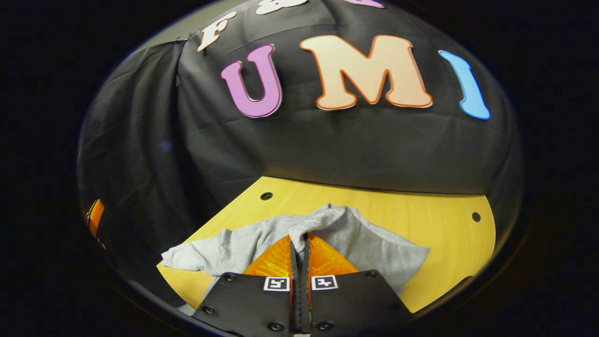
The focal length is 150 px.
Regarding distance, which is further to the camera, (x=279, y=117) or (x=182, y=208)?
(x=182, y=208)

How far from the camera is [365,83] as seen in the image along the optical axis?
34.3 centimetres

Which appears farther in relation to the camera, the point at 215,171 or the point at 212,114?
the point at 215,171

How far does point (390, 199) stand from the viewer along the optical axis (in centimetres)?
45.2

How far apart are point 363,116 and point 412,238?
433 mm

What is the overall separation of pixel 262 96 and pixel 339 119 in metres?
0.296

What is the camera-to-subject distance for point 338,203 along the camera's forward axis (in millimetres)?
513

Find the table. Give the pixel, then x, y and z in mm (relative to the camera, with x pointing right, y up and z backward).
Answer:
(421,210), at (392, -141, -355)

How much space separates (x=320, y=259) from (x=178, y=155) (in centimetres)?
96.9

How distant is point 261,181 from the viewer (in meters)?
0.757

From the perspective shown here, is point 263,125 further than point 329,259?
Yes

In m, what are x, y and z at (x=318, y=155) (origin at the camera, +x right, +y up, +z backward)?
(0.070, 0.071, -0.555)

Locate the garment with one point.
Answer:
[365, 243]

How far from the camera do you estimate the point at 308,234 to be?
0.432 ft

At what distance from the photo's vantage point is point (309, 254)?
3.95 inches

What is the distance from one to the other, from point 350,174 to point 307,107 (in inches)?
12.42

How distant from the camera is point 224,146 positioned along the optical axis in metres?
0.696

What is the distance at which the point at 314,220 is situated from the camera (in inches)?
5.80

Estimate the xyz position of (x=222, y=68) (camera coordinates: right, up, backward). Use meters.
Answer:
(-0.344, 0.518, -0.439)
